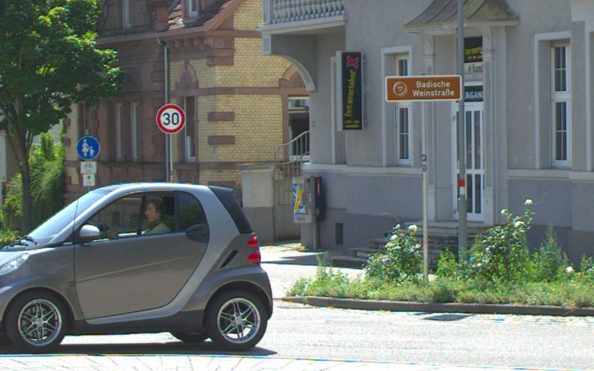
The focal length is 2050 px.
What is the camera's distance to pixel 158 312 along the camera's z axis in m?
18.5

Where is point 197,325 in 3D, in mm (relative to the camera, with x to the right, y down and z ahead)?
(-910, 1267, 18712)

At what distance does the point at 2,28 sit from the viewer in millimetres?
55166

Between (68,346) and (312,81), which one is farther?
(312,81)

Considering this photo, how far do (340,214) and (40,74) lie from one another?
468 inches

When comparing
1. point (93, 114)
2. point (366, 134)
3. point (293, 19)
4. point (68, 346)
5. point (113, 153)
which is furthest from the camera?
point (93, 114)

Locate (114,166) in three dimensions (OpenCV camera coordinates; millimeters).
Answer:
(-4567, -472, 51298)

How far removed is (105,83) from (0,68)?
7.65 m

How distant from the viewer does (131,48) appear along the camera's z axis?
54.7 m

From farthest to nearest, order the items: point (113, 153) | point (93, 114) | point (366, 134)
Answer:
point (93, 114)
point (113, 153)
point (366, 134)

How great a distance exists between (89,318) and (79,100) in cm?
3767

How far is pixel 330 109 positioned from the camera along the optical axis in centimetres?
4603

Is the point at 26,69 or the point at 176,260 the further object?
the point at 26,69

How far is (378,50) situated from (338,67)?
452 centimetres

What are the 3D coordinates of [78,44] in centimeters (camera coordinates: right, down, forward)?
(-569, -366, 5342)

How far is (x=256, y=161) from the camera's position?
171ft

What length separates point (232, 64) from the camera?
5184cm

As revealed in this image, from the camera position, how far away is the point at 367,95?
1617 inches

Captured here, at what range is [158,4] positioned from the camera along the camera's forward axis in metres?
55.9

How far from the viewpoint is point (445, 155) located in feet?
127

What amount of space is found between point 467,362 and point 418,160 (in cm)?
2277

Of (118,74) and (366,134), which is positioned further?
(118,74)

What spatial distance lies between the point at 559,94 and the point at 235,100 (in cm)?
1734
